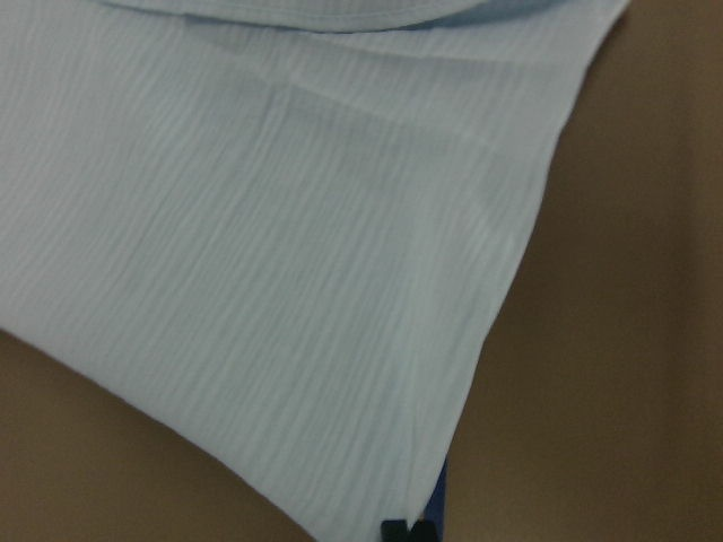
(1) Which one is closer up, the spot at pixel (150, 45) or the spot at pixel (673, 188)?
Solution: The spot at pixel (673, 188)
(2) How far does the camera sit from the spot at pixel (597, 198)?
Solution: 228 mm
(3) Give the depth of the spot at pixel (582, 163) relative to the camera.
Solution: 231 mm
(4) How far back from the lens is the spot at pixel (401, 70)?
Solution: 248 mm
(5) Find the distance between the spot at pixel (324, 84) and the camera.
Solution: 250 mm
(6) Less than 100 mm between the lens and the spot at pixel (443, 36)? Reply YES or NO.
Solution: NO
